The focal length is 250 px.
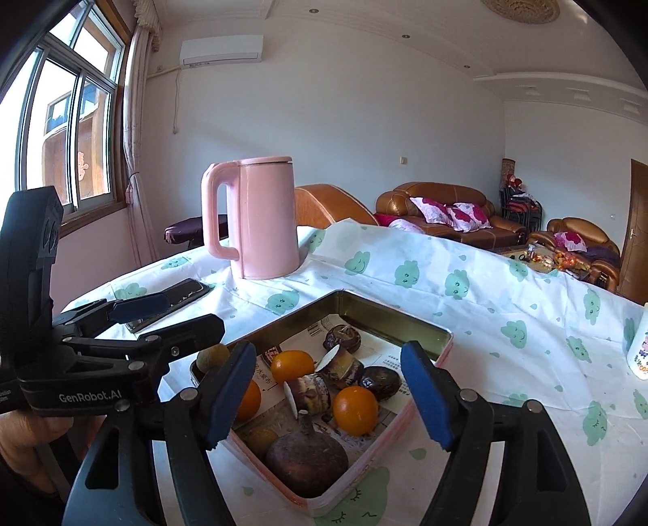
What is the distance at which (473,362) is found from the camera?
0.234 metres

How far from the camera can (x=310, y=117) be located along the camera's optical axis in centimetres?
212.3

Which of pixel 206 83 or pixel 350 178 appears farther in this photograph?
pixel 350 178

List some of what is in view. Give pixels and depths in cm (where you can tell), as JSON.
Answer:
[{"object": "kiwi", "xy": [213, 356], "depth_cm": 17.4}, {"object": "white printed mug", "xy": [642, 352]}, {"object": "pink kettle", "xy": [253, 218], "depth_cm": 40.1}, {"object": "black phone", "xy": [174, 302], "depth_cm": 33.8}, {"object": "pink tin box", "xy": [432, 338], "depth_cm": 23.7}]

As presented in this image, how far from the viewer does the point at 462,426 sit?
0.199 ft

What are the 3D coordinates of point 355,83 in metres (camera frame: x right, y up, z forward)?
(0.311, 2.155, 2.112)

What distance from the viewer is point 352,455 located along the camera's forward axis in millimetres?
152

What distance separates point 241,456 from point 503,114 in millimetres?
5487

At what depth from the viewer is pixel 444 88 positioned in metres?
2.458

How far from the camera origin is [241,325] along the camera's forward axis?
30.2cm

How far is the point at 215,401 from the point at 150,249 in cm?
220.4

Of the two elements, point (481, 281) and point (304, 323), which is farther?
point (481, 281)

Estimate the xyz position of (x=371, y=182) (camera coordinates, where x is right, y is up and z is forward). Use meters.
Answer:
(0.501, 1.101, 2.654)

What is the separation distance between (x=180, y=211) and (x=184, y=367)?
2.282 m

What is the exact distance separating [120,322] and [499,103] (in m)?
5.407

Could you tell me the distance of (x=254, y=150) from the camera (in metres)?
2.071

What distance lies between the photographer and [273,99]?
6.292ft

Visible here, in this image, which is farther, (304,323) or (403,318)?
(304,323)
